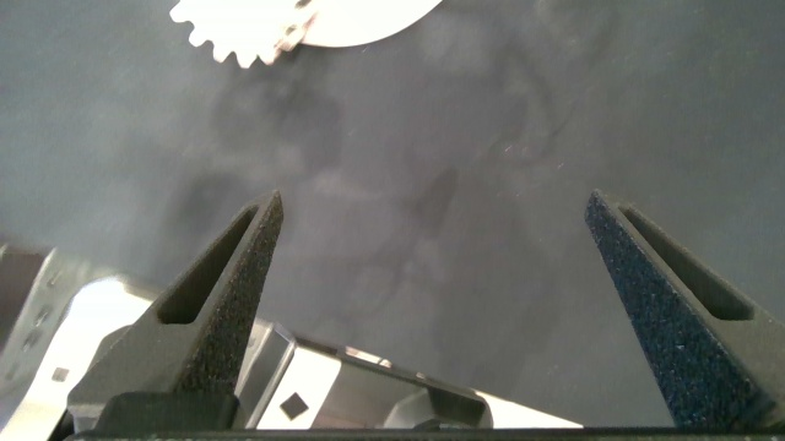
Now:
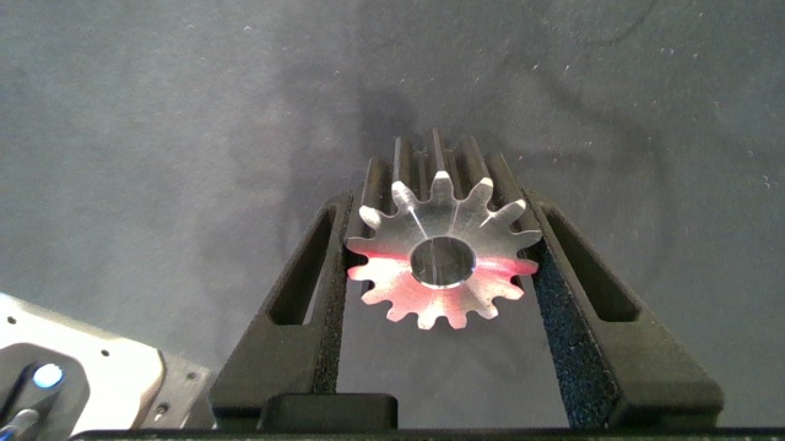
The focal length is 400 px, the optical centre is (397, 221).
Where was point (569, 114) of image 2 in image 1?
[525, 170]
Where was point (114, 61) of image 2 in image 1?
[267, 148]
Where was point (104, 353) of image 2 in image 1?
hidden
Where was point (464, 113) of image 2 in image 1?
[468, 171]
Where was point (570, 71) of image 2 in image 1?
[525, 150]
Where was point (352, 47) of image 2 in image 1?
[408, 140]
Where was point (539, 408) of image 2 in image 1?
[511, 343]
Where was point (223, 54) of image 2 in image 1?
[334, 144]
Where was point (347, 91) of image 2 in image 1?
[403, 161]
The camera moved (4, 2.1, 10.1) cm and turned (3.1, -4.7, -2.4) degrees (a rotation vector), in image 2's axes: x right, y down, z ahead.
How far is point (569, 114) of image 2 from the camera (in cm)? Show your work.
Same point in image 1: (525, 170)
Lens distortion: small
With the camera's turn undone = (525, 170) rotated by (-3.1, 4.7, 2.4) degrees = (563, 197)
Shift in y = 197 - 114 = 83 px
Pixels from centre = 197 - 221 = -24 px
Depth = (focal length × move down - pixels from centre × move ahead) / shift = (400 × 2.1 - (-24) × 10.1) / 83 = (840 - (-242.4)) / 83 = 1082.4 / 83 = 13.0 cm
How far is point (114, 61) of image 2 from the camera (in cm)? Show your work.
Same point in image 1: (267, 148)
Lens distortion: small
With the camera's turn undone = (267, 148) rotated by (-3.1, 4.7, 2.4) degrees = (306, 167)
Shift in x = 306 - 114 = 192 px
Pixels from centre = 306 - 397 = -91 px
Depth = (focal length × move right - pixels from centre × move ahead) / shift = (400 × 4 - (-91) × 10.1) / 192 = (1600 - (-919.1)) / 192 = 2519.1 / 192 = 13.1 cm
